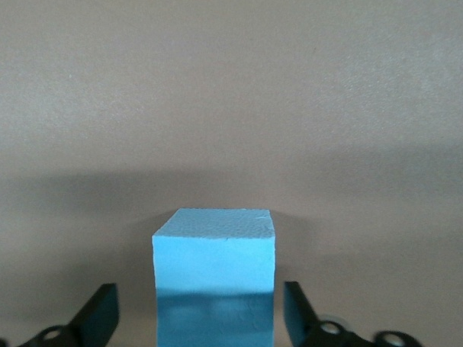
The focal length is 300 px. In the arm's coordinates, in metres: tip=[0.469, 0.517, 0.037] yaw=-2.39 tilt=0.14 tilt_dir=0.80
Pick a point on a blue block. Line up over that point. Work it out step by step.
Blue block: pixel (213, 292)
Where the gripper would land: (201, 290)
Offset right in the image ~ 0.012 m
Offset up in the image ~ 0.015 m
Image right, in the arm's axes = (cos(yaw), sin(yaw)) = (cos(-2.39), sin(-2.39)) = (-0.731, -0.683)
Image up, in the arm's axes = (-sin(yaw), cos(yaw)) = (0.683, -0.731)
Move = offset right * image right + offset up * image up = 0.012 * (-0.731, -0.683) + 0.015 * (0.683, -0.731) = (0.001, -0.019) m
Target = tip + move = (0.469, 0.517) + (0.001, -0.019) = (0.470, 0.498) m
Length of the move = sqrt(0.001**2 + (-0.019)**2) = 0.019 m
Already lined up (within 0.02 m)? 0.019 < 0.02, so yes
